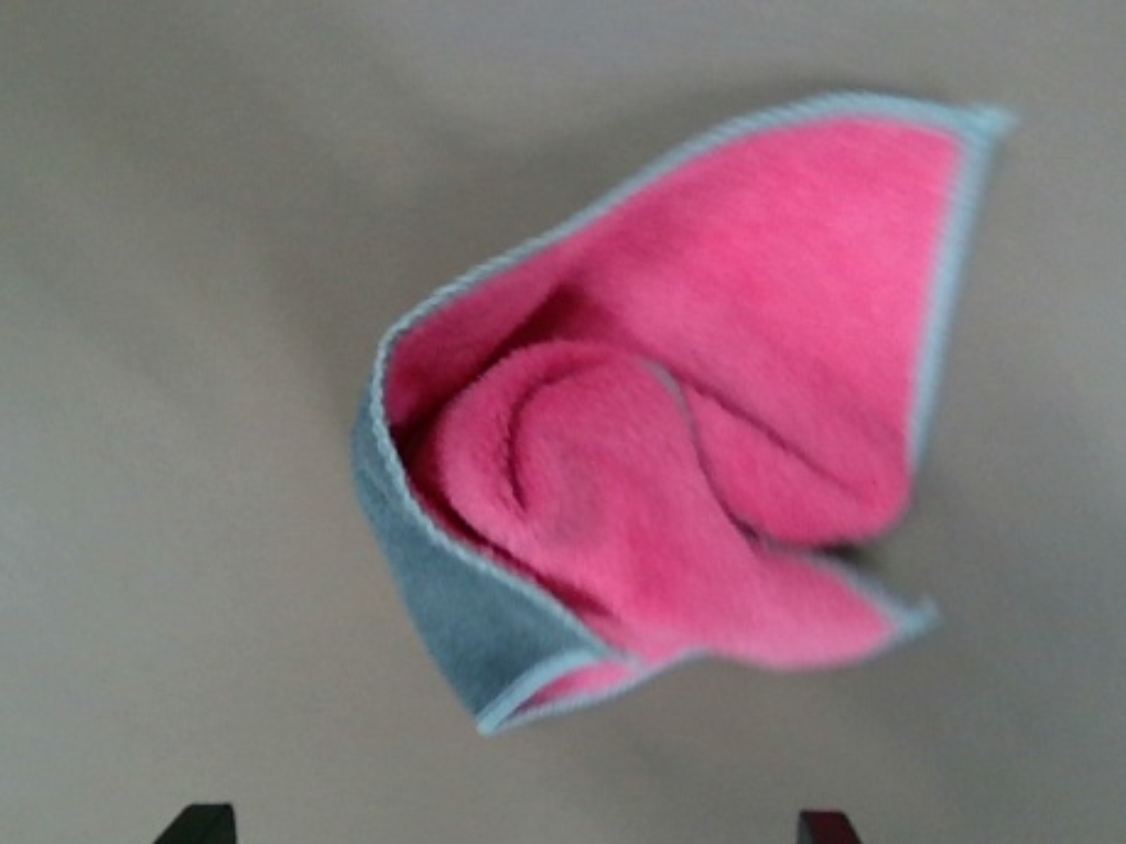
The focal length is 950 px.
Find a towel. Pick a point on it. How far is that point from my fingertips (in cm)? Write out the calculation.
Where the fingertips would meet: at (527, 830), depth ~ 16.4 cm
Towel: at (693, 430), depth ~ 22.3 cm
Forward = object depth - fingertip depth = 22.3 - 16.4 = 5.9 cm
Right of the fingertips ~ 3.5 cm
Down from the fingertips ~ -7.2 cm
Total distance = sqrt(forward**2 + right**2 + down**2) = sqrt(5.9**2 + 3.5**2 + (-7.2)**2) = 9.9 cm
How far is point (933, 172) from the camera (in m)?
0.205
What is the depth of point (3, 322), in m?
0.274
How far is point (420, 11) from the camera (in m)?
0.219
